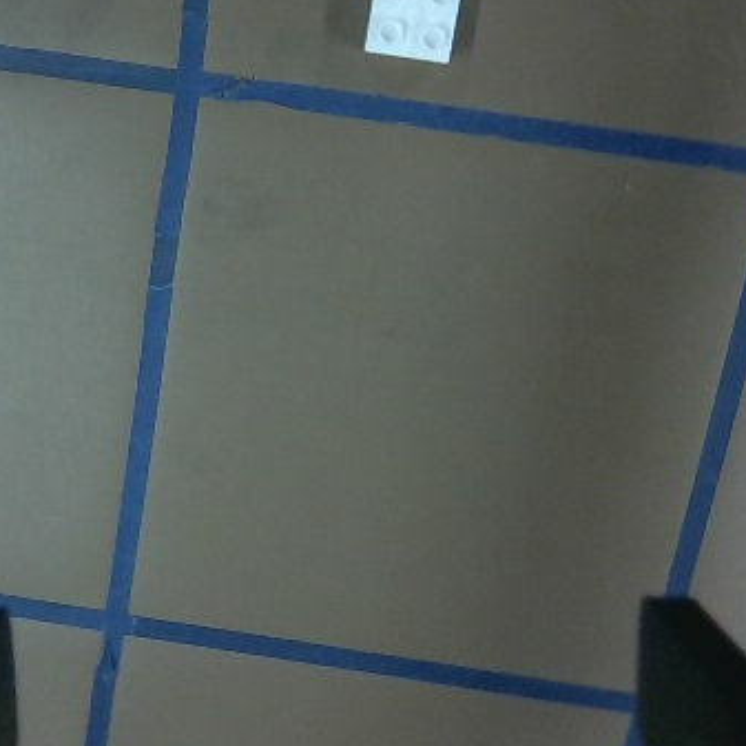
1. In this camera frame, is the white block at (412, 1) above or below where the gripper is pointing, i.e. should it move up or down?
up
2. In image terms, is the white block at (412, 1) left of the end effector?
no
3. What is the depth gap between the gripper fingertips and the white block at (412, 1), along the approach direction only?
9.2in
